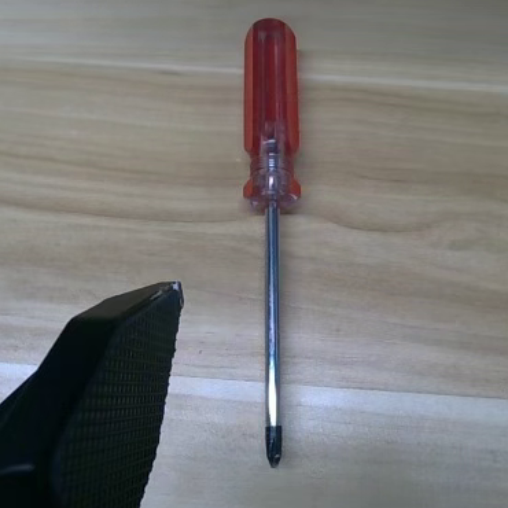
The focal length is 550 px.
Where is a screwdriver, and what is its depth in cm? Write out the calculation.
Pixel: (271, 43)
Endpoints: (271, 19), (271, 467)
Span in the image = 467 - 19 = 448 px
Real span ~ 19.8 cm
Distance from the camera = focal length * real span / span in the image = 550 * 19.8 / 448 = 24.3 cm
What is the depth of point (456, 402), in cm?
21.4
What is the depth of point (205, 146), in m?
0.240
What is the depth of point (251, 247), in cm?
23.1
